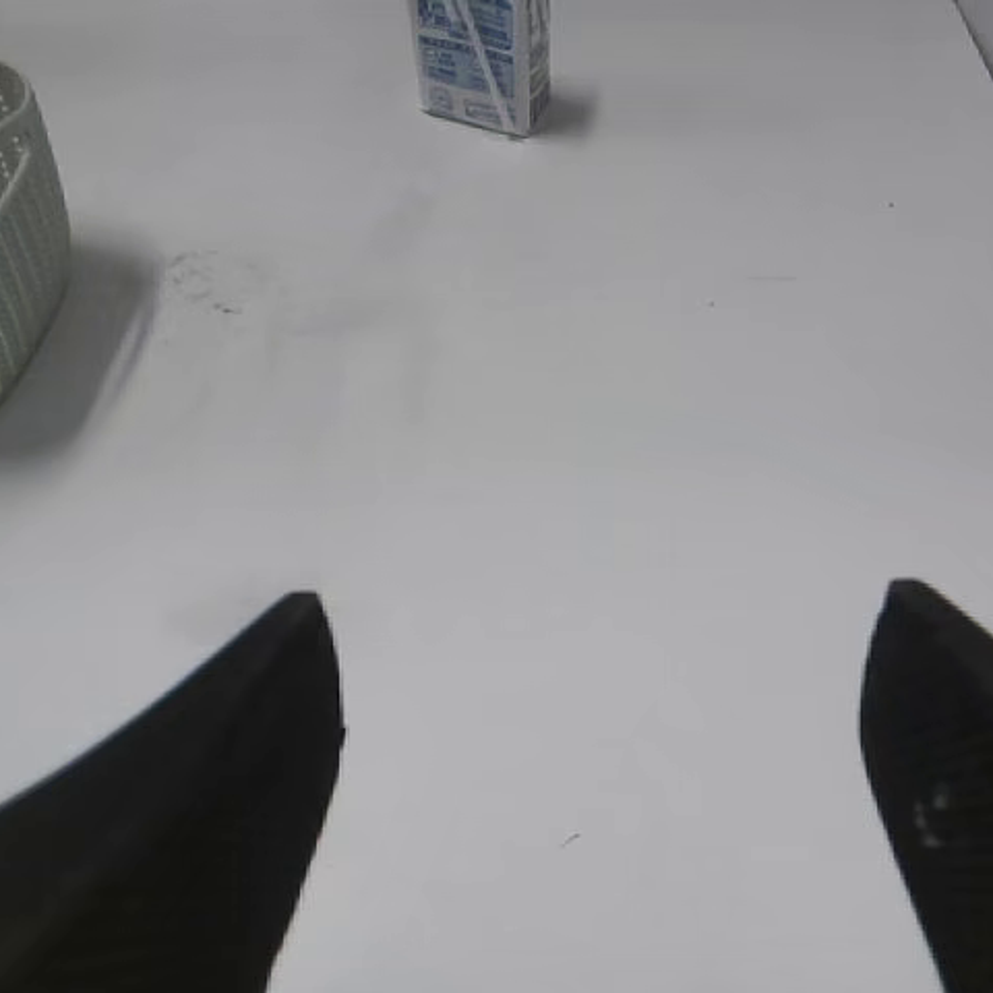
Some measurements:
Operator: How much left-right adjustment before the fingers are lined up with the basket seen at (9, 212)? Use a full sentence.
Robot: Measured left/right from the fingertips, the basket sits 9.0 inches left.
Operator: How far ahead of the fingertips is the basket, measured along the gripper's pointing direction? Use a full sentence.
Robot: The approach-axis offset between the TCP and the basket is 12.3 inches.
